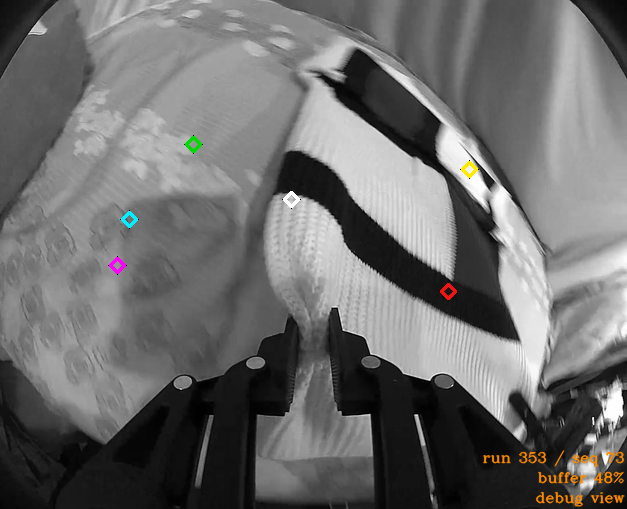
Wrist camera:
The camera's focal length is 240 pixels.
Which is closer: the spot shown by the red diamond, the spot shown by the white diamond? the spot shown by the white diamond
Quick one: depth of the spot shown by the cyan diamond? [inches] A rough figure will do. 5 in
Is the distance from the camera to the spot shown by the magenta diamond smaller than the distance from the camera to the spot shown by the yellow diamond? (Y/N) Y
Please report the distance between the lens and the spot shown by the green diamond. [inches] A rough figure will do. 6 in
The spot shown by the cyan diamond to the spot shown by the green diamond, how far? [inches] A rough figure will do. 3 in
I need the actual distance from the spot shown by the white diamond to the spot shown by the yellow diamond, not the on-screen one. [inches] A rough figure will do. 12 in
